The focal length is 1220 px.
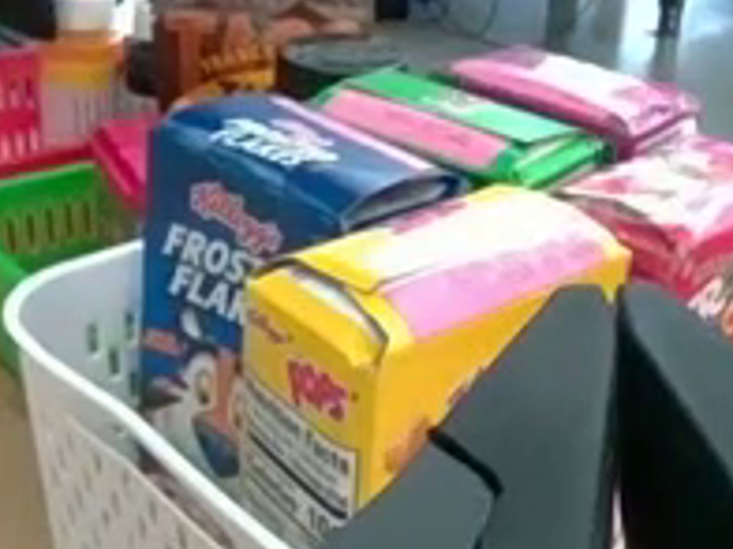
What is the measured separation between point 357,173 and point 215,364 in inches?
2.34

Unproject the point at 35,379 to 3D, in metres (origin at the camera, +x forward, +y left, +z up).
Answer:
(0.287, 0.073, -0.023)

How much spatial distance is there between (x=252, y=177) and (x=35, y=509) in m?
0.147

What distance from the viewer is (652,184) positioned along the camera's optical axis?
27.8cm

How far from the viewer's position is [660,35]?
2.802 m

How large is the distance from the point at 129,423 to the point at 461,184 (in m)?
0.089

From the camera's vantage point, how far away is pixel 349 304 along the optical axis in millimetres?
223

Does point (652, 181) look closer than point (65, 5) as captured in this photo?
Yes

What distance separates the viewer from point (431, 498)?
0.226 feet

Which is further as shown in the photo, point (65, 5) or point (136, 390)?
point (65, 5)

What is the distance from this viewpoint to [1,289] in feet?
1.306

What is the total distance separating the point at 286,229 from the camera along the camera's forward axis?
27.0 centimetres

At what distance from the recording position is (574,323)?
9.5cm

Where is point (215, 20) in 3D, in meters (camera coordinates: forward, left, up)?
(0.429, 0.052, 0.090)

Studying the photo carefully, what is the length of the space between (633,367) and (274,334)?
150 mm

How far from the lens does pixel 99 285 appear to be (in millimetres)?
319

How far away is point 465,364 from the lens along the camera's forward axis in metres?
0.231

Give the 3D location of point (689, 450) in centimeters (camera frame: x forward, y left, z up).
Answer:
(7.7, -2.1, -1.1)

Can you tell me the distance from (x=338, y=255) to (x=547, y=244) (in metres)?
0.043
